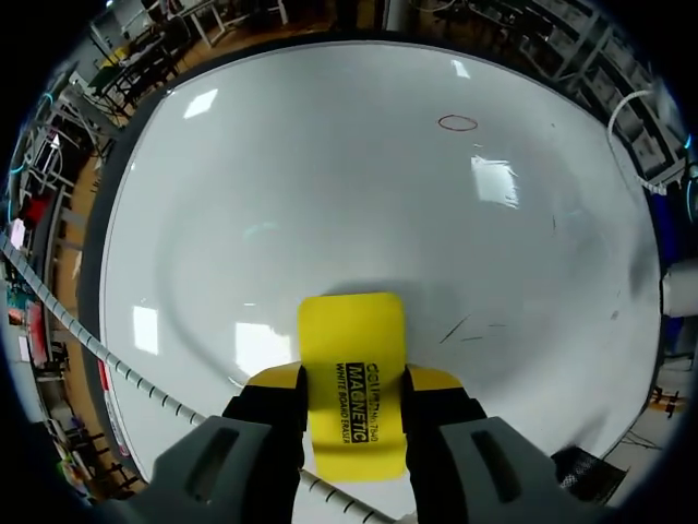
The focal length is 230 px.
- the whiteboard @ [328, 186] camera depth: 5.5 in
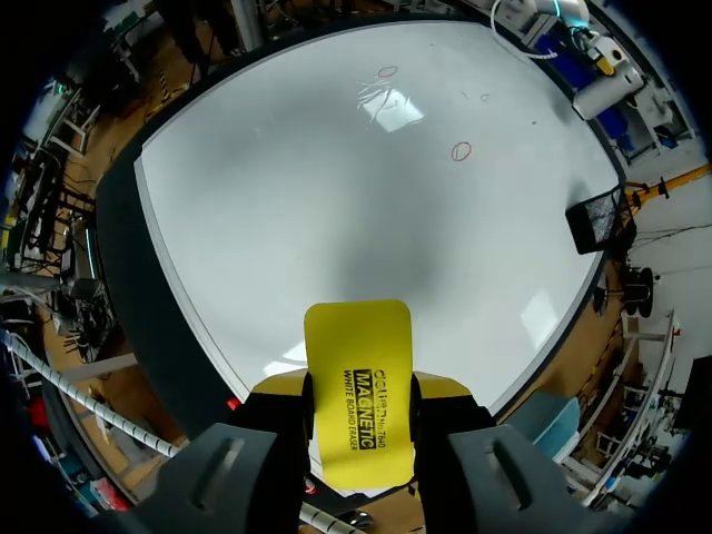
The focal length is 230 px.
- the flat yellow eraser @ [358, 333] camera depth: 3.9 in
